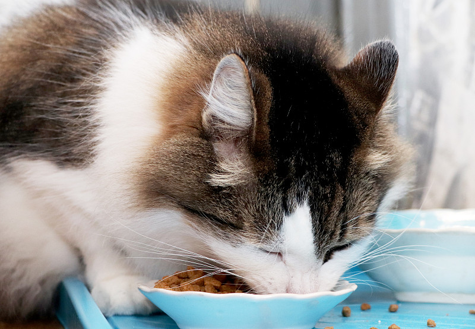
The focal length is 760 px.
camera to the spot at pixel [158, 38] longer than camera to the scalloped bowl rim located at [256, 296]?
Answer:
Yes
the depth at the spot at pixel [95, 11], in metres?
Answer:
~0.572 metres
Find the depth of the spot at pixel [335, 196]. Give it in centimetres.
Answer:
~46.2 centimetres
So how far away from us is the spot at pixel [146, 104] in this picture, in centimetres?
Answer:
~49.9 centimetres
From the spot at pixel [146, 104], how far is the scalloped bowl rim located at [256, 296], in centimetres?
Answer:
~15.1 centimetres
